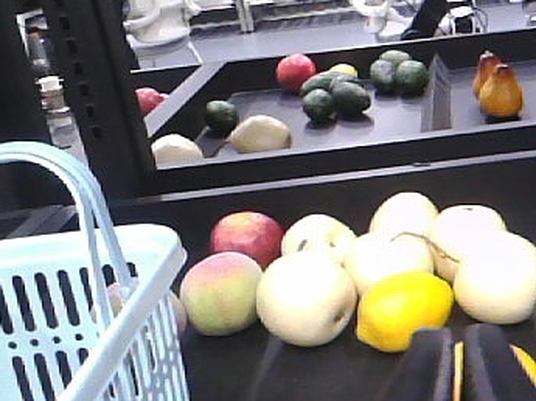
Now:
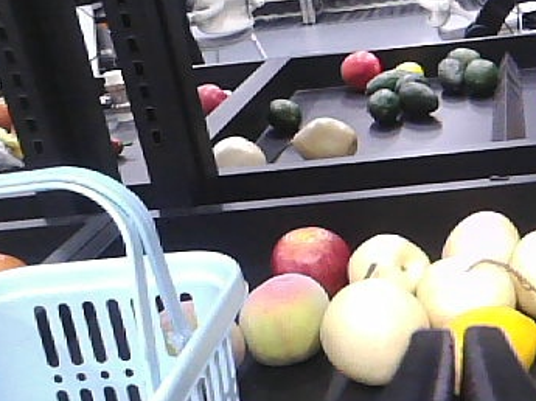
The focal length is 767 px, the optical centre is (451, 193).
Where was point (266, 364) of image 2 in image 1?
[207, 334]
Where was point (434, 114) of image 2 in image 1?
[366, 112]
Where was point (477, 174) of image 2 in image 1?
[402, 162]
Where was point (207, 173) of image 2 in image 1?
[146, 167]
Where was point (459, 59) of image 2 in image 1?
[390, 61]
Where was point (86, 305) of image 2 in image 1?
[38, 276]
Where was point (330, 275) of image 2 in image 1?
[264, 253]
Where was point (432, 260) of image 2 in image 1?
[358, 235]
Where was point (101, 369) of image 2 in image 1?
[53, 334]
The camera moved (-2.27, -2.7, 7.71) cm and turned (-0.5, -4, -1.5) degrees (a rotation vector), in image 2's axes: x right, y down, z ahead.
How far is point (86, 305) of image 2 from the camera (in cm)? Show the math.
In image 1: (38, 276)
Lens distortion: small
Corrected for the turn = (38, 276) rotated by (0.5, 4, 1.5) degrees = (103, 257)
Shift in y = 257 - 305 = -48 px
Pixels from centre = 257 - 193 = 64 px
Depth = (focal length · move down - pixels from centre · move ahead) / shift = (767 · (-2.7) - 64 · 7.71) / (-48) = (-2070.9 - 493.44) / (-48) = -2564.34 / (-48) = 53.4 cm
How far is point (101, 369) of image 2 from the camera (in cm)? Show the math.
In image 1: (53, 334)
Lens distortion: small
Corrected for the turn = (53, 334) rotated by (0.5, 4, 1.5) degrees = (116, 313)
Shift in y = 313 - 369 = -56 px
Pixels from centre = 313 - 193 = 120 px
Depth = (focal length · move down - pixels from centre · move ahead) / shift = (767 · (-2.7) - 120 · 7.71) / (-56) = (-2070.9 - 925.2) / (-56) = -2996.1 / (-56) = 53.5 cm
